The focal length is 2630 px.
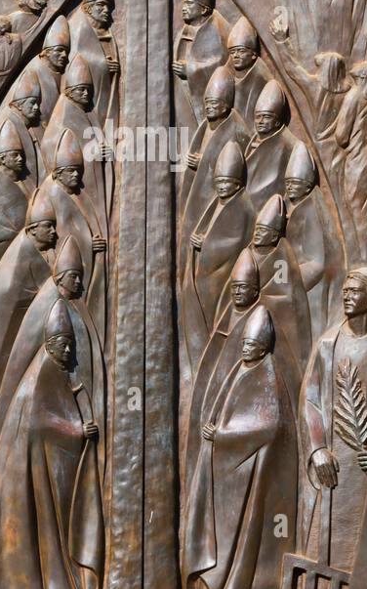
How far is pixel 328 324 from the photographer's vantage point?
10932 millimetres

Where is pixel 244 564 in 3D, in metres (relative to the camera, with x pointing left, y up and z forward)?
(-0.25, -1.10, 10.78)

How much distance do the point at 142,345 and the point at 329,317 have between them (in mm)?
785

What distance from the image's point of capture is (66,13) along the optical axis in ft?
36.4

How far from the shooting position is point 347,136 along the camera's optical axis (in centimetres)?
1099

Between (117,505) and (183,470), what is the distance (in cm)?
31

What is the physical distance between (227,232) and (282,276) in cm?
29

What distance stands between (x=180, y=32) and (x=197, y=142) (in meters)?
0.48

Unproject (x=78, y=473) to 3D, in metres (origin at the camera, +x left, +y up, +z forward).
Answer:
(0.43, -0.73, 10.87)

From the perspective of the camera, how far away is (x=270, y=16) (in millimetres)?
11080

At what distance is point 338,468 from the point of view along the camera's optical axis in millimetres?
10823

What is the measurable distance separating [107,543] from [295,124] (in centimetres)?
191

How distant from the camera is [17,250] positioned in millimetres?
10936

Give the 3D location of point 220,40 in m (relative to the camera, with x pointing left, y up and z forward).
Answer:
(-0.15, 1.07, 11.08)

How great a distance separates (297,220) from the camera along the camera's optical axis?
36.0 ft

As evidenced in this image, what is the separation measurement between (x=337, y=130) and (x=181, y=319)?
1.03m

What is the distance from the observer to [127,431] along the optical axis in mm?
10872

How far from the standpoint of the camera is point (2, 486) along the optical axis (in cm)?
1083
